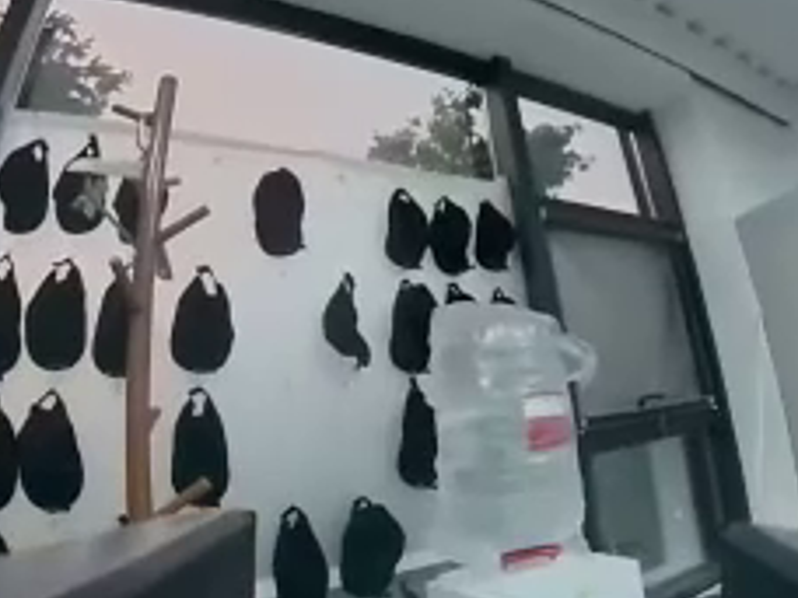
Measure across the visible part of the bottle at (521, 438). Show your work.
Actual size ≈ 24.9 cm
Endpoints: (439, 438), (575, 438)
Size in pixels = 575 - 439 = 136 px
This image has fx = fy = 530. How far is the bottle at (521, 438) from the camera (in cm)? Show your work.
Distance = focal length × actual size / size in pixels = 530 × 24.9 / 136 = 97.0 cm
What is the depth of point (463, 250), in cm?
175.7
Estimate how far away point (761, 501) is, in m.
1.881
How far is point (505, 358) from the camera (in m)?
0.941
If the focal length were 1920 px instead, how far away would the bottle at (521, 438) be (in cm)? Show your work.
Distance = focal length × actual size / size in pixels = 1920 × 24.9 / 136 = 351.5 cm
